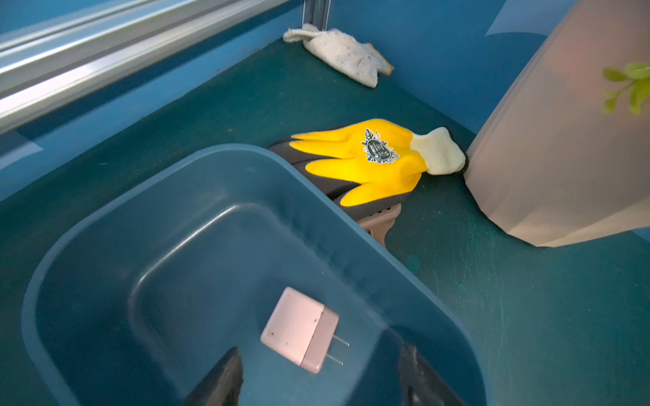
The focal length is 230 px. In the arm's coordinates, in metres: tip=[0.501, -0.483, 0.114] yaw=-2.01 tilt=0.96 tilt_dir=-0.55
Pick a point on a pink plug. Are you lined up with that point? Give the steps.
Pink plug: at (299, 331)
Going straight down, the gripper lands at: (305, 345)
Error right in the picture ≈ -0.005 m
Error up in the picture ≈ 0.008 m
Picture right, in the arm's axes = (cos(yaw), sin(yaw)) = (cos(-2.01), sin(-2.01)) = (-0.425, -0.905)
Picture up, in the arm's axes = (-sin(yaw), cos(yaw)) = (0.905, -0.425)
Move = error right · picture right + error up · picture up = -0.005 · (-0.425, -0.905) + 0.008 · (0.905, -0.425) = (0.009, 0.001) m
Goal = tip + move = (0.501, -0.483) + (0.009, 0.001) = (0.510, -0.482) m
Distance to move = √(0.009² + 0.001²) = 0.009 m
Lined up (within 0.02 m)? 0.009 < 0.02, so yes
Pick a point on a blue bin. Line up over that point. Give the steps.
Blue bin: at (105, 218)
Going straight down, the gripper lands at: (305, 345)
Error right in the picture ≈ -0.124 m
Error up in the picture ≈ 0.062 m
Picture right, in the arm's axes = (cos(yaw), sin(yaw)) = (cos(-2.01), sin(-2.01)) = (-0.425, -0.905)
Picture up, in the arm's axes = (-sin(yaw), cos(yaw)) = (0.905, -0.425)
Move = error right · picture right + error up · picture up = -0.124 · (-0.425, -0.905) + 0.062 · (0.905, -0.425) = (0.109, 0.086) m
Goal = tip + move = (0.501, -0.483) + (0.109, 0.086) = (0.610, -0.397) m
Distance to move = √(0.109² + 0.086²) = 0.139 m
Lined up already (within 0.02 m)? 0.139 ≥ 0.02, so no
